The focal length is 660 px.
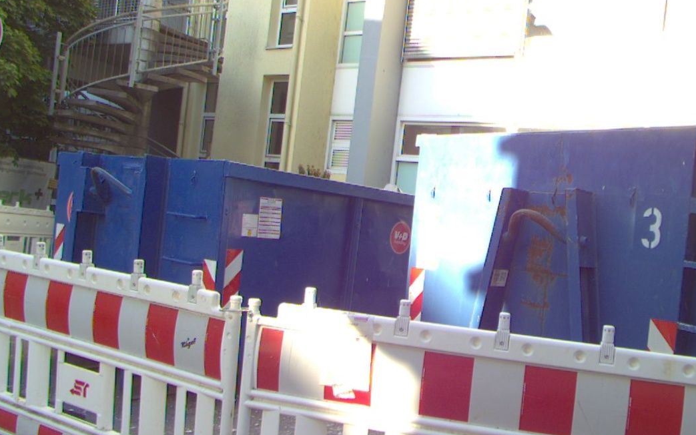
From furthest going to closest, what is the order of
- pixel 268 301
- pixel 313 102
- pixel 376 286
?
pixel 313 102 → pixel 376 286 → pixel 268 301

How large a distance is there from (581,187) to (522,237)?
0.48 meters

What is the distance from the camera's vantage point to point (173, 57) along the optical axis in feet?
39.8

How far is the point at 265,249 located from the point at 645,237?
2.76 meters

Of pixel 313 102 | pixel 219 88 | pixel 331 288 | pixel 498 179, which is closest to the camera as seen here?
pixel 498 179

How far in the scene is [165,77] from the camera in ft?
37.4

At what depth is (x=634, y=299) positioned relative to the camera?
326cm

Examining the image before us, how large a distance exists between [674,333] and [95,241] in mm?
4624

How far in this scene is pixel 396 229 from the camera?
19.8 feet

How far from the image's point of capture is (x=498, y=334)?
3921 mm

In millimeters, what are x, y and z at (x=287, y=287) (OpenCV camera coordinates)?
(-448, 516, 5145)

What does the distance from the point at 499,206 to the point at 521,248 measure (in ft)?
1.01

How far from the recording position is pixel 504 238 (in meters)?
3.76

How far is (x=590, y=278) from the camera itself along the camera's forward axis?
347 centimetres

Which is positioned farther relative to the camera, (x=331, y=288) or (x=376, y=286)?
(x=376, y=286)

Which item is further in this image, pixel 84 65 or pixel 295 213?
pixel 84 65

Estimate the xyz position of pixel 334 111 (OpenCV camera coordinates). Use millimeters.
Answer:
(-234, -2024, 13362)

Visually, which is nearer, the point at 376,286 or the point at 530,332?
the point at 530,332

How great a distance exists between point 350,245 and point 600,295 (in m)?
2.57

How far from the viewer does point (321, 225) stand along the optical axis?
5.37 m

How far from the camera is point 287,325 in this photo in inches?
205

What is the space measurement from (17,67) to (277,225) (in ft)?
24.3

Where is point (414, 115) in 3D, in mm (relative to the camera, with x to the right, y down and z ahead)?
(1238, -1807, 12218)
